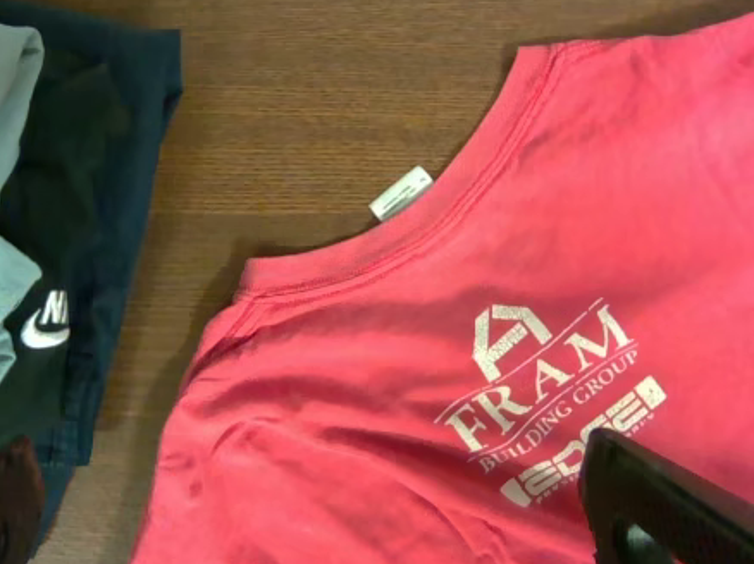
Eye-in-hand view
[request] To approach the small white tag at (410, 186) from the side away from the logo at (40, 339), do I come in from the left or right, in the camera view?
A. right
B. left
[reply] A.
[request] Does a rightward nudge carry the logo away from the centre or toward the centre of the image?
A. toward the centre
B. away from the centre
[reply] A.
